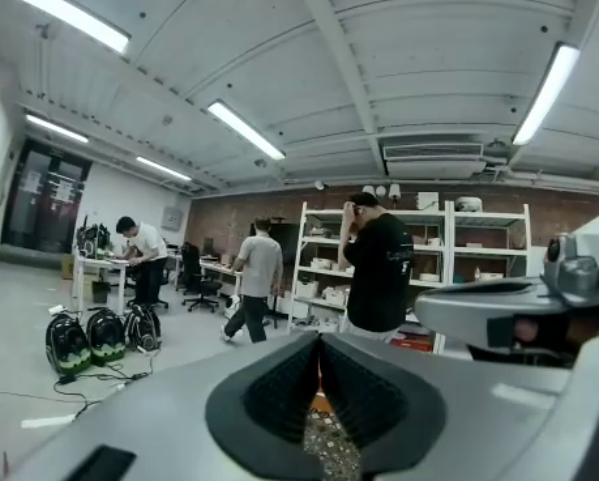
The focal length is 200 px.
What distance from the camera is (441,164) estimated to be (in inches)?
82.55

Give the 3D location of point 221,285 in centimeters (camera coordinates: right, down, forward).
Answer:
(-147.5, 84.9, 356.4)

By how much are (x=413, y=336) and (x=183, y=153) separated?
5143mm

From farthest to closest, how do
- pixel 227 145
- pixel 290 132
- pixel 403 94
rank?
pixel 227 145, pixel 290 132, pixel 403 94

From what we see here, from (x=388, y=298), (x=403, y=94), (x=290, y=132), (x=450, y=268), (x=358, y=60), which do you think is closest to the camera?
(x=388, y=298)

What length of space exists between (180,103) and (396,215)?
3.103 metres

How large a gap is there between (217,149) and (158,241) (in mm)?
1983

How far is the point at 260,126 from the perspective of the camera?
2.553m

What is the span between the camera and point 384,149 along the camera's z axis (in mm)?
2263

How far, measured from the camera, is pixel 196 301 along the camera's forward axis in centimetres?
337.2

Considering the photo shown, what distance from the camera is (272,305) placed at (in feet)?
11.894

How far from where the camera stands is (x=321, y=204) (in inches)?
140.19

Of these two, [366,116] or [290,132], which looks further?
[290,132]

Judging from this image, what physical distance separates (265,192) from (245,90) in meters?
2.508

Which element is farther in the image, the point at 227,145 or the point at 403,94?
the point at 227,145

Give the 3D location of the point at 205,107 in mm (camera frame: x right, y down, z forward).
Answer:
(-1277, -1750, 2204)

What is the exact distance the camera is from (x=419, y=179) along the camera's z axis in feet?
8.553

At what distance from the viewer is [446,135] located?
6.303 ft

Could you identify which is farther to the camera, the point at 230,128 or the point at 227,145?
the point at 227,145

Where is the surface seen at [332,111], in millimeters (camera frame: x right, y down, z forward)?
(375, -1545, 2079)

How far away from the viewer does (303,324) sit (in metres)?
2.710

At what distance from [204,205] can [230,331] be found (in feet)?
13.880

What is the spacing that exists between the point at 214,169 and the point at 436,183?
4.494 metres
